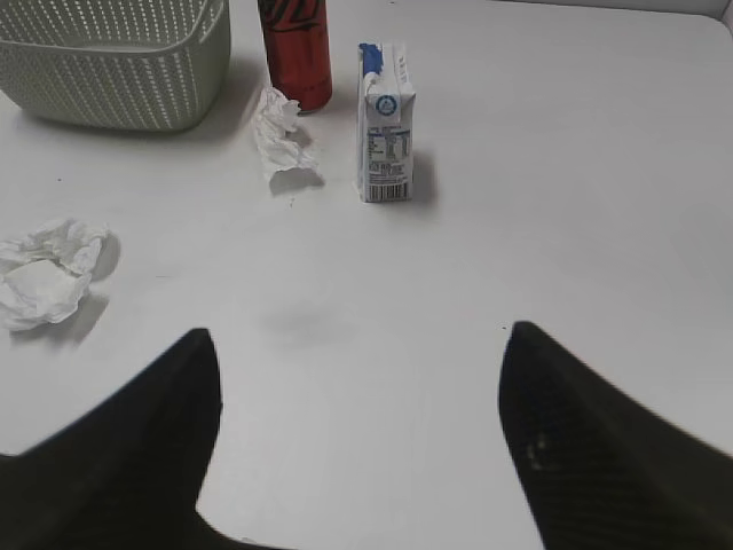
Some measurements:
Operator: Which is further off, the surface at (32, 170) or the surface at (322, 521)?
Robot: The surface at (32, 170)
Operator: Which is further off, the surface at (171, 49) or the surface at (607, 151)?
Robot: The surface at (607, 151)
Operator: Is the surface at (294, 109) less than 100 centimeters from the camera?
Robot: Yes
